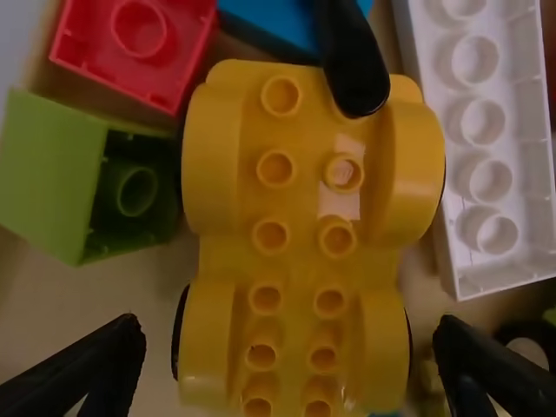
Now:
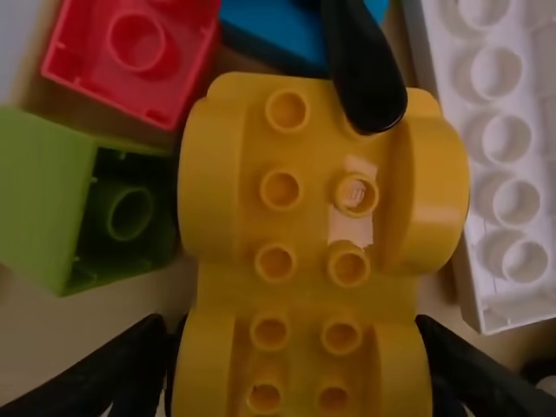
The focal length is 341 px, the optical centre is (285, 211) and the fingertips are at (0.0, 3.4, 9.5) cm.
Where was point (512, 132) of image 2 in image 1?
[489, 116]
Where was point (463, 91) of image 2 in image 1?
[444, 78]
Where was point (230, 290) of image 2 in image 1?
[229, 261]
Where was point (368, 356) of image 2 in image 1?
[355, 320]
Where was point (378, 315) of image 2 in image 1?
[363, 283]
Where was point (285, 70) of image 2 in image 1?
[279, 57]
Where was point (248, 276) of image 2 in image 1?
[246, 248]
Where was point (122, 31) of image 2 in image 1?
[124, 19]
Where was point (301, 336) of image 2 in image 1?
[294, 302]
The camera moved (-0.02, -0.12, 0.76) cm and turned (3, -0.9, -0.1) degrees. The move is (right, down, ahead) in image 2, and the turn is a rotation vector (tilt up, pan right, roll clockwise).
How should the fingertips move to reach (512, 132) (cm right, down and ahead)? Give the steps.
Same point in image 1: (489, 116)
Lens distortion: small, but the parallax is too slight for a reliable depth
Estimated depth ~ 8.5 cm
Right of the camera = (x - centre x) * depth / focal length = (512 - 285) * 8.5 / 341 = 5.7 cm
Down from the camera = (y - centre y) * depth / focal length = (132 - 211) * 8.5 / 341 = -2.0 cm
From the fingertips = (right, down, depth) - fingertips = (5.7, -2.0, 8.5) - (0.0, 3.4, 9.5) = (5.7, -5.4, -1.0) cm
Would the fingertips close on that exact spot? no
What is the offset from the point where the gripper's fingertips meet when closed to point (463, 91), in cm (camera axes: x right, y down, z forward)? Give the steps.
Same point in image 1: (444, 78)
Lens distortion: small
With the camera's turn undone = (444, 78) rotated by (-3, 0.9, 0.1) degrees = (448, 98)
Parallax in x = 448 - 463 = -15 px
Pixels from centre = 448 - 285 = 163 px
Depth = (focal length * move right - pixels from centre * move ahead) / parallax = (341 * (-0.02) - 163 * 0.76) / (-15) = (-6.82 - 123.88) / (-15) = -130.7 / (-15) = 8.7 cm
Right of the camera = (x - centre x) * depth / focal length = (463 - 285) * 8.7 / 341 = 4.5 cm
Down from the camera = (y - centre y) * depth / focal length = (91 - 211) * 8.7 / 341 = -3.1 cm
From the fingertips = (right, down, depth) - fingertips = (4.5, -3.1, 8.7) - (0.0, 3.4, 9.5) = (4.5, -6.5, -0.8) cm
Would the fingertips close on that exact spot? no
